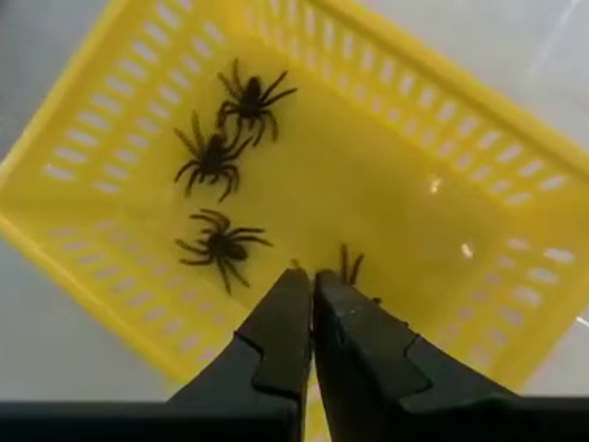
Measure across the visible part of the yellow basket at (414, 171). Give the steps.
Actual span ~ 15.3 cm
Edge pixels: (72, 62), (535, 367)
Apparent span = sqrt((535 - 72)**2 + (367 - 62)**2) = 554 px
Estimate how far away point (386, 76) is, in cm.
15.4
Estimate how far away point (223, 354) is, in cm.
6.9
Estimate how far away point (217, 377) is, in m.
0.063
